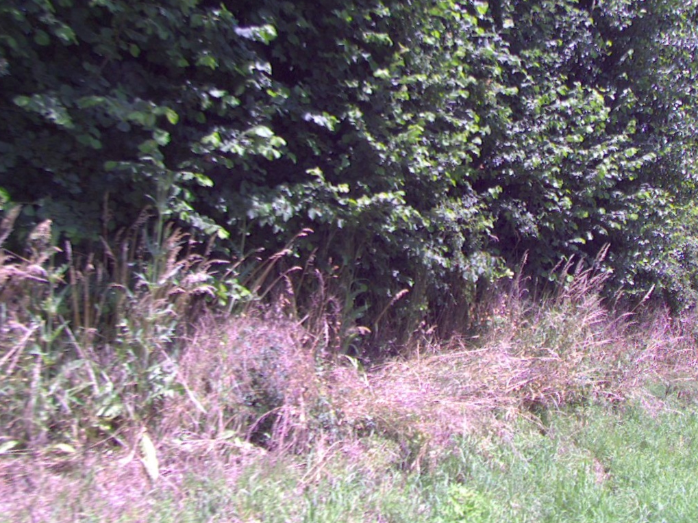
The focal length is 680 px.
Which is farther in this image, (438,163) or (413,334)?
(413,334)

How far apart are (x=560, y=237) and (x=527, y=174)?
0.88 metres

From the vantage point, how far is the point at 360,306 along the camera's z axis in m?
6.92

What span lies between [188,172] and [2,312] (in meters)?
1.48

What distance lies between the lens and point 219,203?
5.11 meters

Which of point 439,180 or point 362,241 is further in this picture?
point 439,180

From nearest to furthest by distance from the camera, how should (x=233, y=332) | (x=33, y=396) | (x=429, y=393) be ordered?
(x=33, y=396)
(x=233, y=332)
(x=429, y=393)

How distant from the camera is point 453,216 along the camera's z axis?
6.17 m

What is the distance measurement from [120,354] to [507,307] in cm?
419

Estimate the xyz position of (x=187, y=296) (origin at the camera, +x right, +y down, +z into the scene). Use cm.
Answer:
(-119, 26, 518)

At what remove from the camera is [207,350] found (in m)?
4.84

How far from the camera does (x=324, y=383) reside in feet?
18.0

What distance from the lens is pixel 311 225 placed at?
18.8ft

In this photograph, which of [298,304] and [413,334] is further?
[413,334]

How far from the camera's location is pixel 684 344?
8571 millimetres

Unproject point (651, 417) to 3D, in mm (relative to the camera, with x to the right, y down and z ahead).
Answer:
(3196, 1582, 6858)

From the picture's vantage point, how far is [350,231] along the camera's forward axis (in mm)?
5873

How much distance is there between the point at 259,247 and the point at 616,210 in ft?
13.4

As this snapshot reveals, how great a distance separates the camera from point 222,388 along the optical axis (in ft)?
15.0

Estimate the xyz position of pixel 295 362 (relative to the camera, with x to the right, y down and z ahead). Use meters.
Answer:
(-0.38, 0.70, 4.88)

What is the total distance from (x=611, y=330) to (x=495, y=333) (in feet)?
4.98

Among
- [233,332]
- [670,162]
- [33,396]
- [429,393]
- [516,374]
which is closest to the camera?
[33,396]

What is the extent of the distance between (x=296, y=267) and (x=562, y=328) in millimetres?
2593
